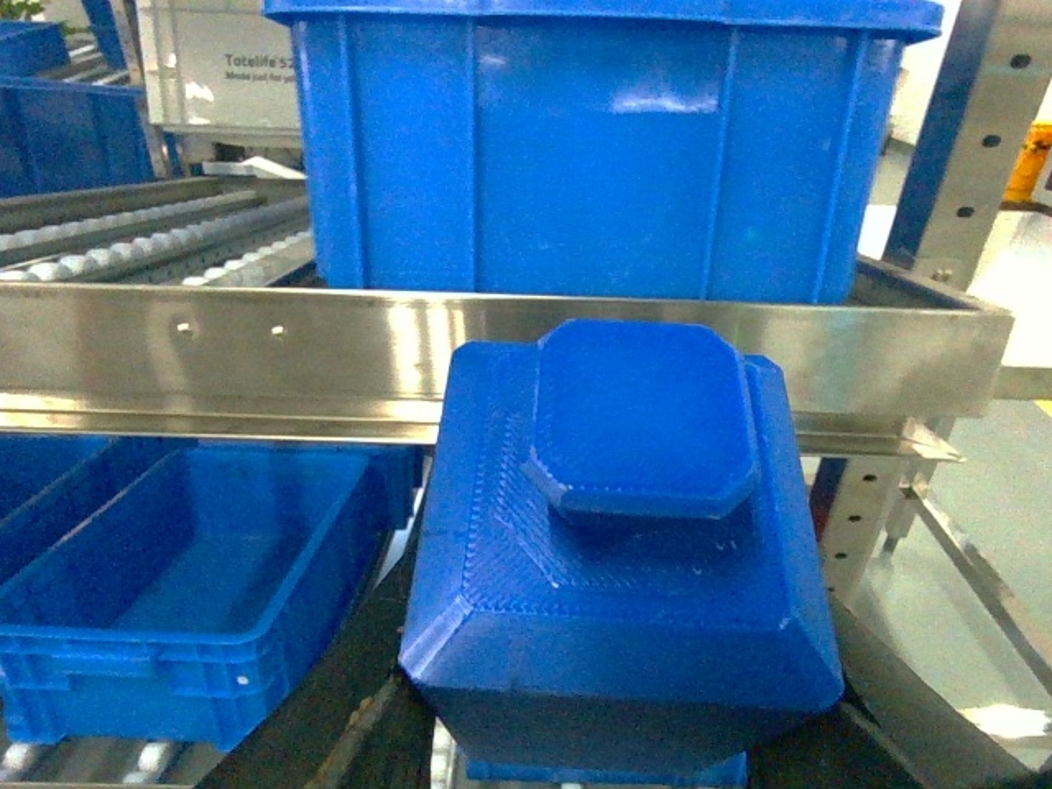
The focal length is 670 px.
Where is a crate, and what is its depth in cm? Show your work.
Location: (655, 148)
Endpoints: (306, 151), (878, 151)
Size in the image = 878 − 306 = 572 px
Actual size ≈ 31.8 cm
Depth = focal length × actual size ÷ size in the image = 670 × 31.8 ÷ 572 = 37.2 cm
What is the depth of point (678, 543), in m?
0.065
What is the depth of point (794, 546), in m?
0.067
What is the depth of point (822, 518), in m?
0.662
